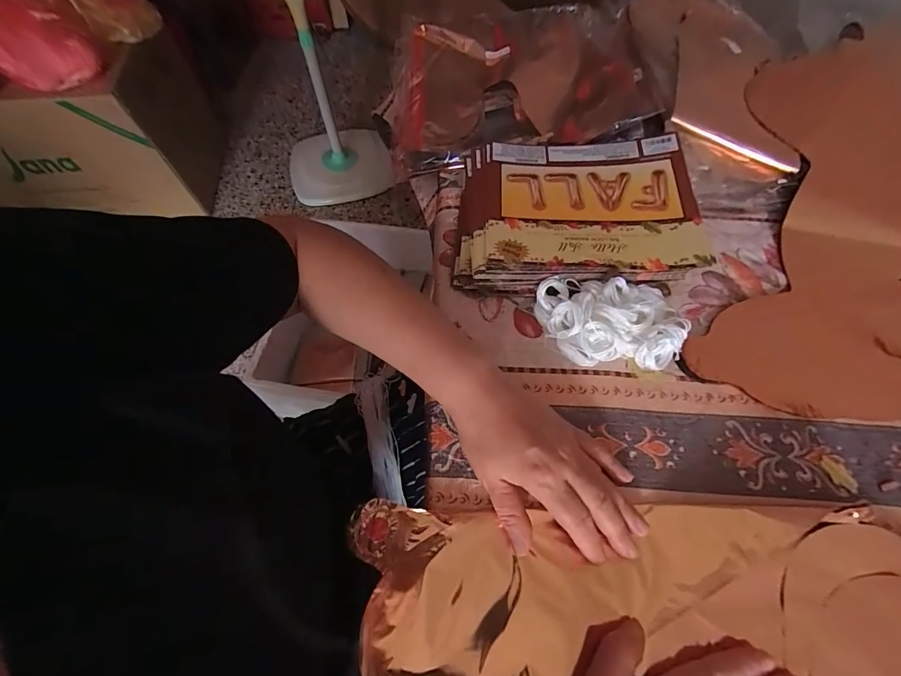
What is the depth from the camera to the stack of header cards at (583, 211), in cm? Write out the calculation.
Edges: (457, 221), (698, 208)
Actual size across the view ≈ 24.9 cm
Apparent size = √((698 - 457)² + (221 - 208)²) = 241 px
Focal length ≈ 380 px
Distance from the camera = focal length · actual size / apparent size = 380 · 24.9 / 241 = 39.3 cm
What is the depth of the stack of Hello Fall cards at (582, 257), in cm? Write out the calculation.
Edges: (456, 255), (713, 260)
Actual size across the view ≈ 24.7 cm
Apparent size = √((713 - 456)² + (260 - 255)²) = 257 px
Distance from the camera = focal length · actual size / apparent size = 380 · 24.7 / 257 = 36.5 cm
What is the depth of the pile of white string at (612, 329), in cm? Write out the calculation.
Edges: (534, 315), (691, 325)
Actual size across the view ≈ 14.0 cm
Apparent size = √((691 - 534)² + (325 - 315)²) = 157 px
Distance from the camera = focal length · actual size / apparent size = 380 · 14.0 / 157 = 33.9 cm
